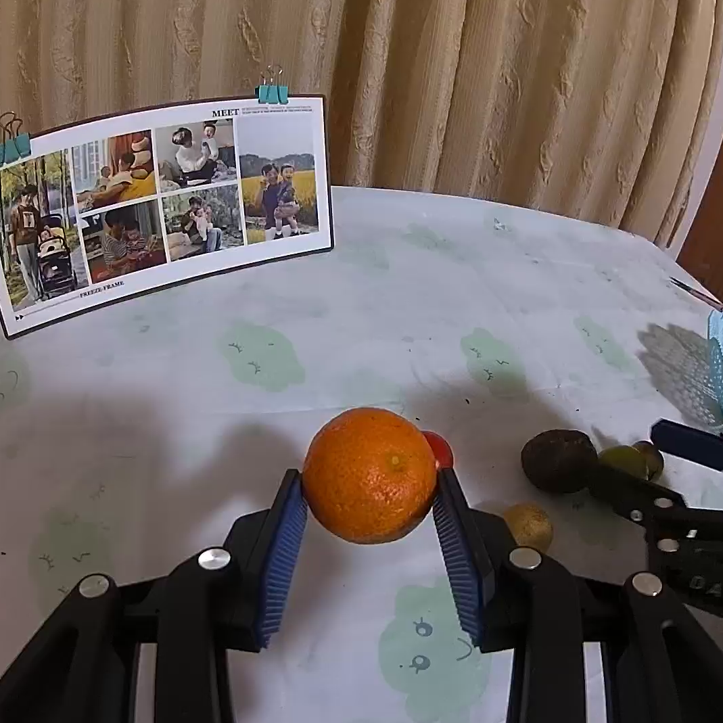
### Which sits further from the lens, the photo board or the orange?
the photo board

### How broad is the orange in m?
0.037m

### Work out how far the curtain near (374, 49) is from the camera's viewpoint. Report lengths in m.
0.571m

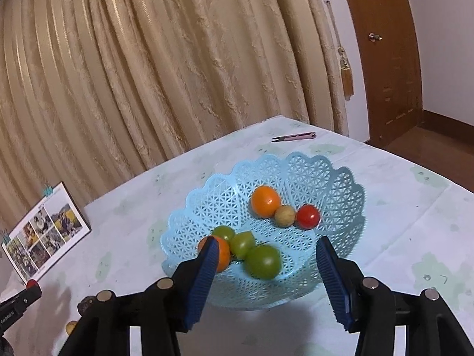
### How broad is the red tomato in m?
0.027m

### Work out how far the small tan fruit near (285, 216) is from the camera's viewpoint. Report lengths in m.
0.238m

